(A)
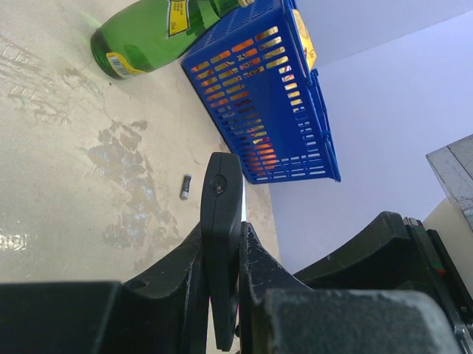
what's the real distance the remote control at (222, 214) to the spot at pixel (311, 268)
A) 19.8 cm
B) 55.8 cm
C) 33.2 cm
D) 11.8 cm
D
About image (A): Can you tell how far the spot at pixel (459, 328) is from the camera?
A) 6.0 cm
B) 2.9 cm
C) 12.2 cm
C
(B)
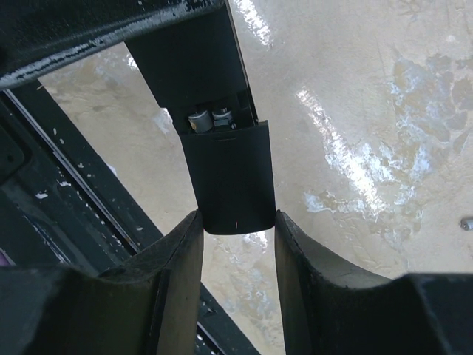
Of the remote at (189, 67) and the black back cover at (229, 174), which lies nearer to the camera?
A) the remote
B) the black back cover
A
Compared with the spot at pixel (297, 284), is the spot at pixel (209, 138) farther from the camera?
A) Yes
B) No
A
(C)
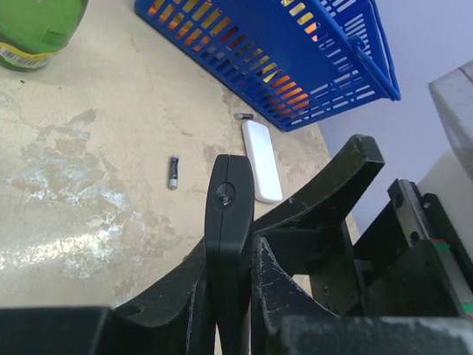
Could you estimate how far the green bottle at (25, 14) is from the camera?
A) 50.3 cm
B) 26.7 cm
B
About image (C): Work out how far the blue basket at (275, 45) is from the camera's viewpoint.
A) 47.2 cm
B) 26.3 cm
A
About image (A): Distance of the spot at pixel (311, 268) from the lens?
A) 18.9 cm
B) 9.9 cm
A
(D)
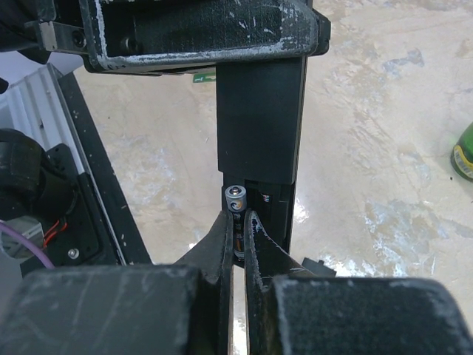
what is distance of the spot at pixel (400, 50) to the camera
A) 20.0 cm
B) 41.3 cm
B
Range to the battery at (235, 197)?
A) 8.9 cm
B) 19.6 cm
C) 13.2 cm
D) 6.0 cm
C
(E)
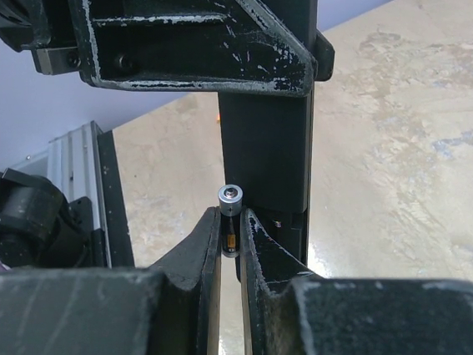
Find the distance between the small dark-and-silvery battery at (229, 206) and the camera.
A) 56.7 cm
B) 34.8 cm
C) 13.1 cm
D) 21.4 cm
C
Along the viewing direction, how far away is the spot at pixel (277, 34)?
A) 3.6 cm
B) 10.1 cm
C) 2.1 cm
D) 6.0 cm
B
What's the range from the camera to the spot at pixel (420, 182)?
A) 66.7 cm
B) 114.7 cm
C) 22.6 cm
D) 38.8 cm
D
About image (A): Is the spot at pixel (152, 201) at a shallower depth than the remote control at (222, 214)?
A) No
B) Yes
A
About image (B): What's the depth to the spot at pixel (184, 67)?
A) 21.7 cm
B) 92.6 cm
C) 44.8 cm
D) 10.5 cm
D
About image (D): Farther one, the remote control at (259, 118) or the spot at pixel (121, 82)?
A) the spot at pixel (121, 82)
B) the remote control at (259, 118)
A
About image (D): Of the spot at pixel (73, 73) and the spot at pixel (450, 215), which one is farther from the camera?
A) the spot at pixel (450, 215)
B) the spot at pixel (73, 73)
B
